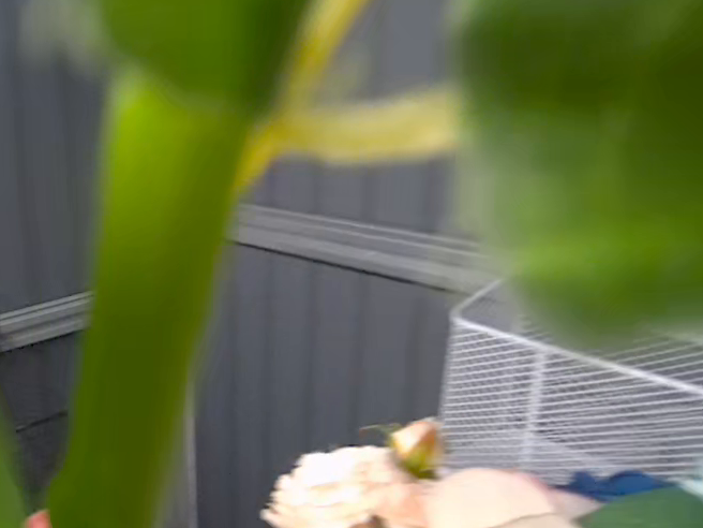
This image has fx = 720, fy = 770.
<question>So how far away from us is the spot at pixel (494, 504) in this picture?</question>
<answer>30.7 centimeters</answer>
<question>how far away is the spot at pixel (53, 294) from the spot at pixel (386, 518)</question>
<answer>54.6 centimeters</answer>
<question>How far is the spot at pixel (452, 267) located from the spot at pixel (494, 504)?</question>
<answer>34.1 centimeters</answer>
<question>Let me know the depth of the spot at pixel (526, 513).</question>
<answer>30.2 centimeters</answer>
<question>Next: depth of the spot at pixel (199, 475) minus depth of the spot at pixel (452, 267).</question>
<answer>28.8 centimeters</answer>
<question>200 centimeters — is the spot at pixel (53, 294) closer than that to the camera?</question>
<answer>yes</answer>
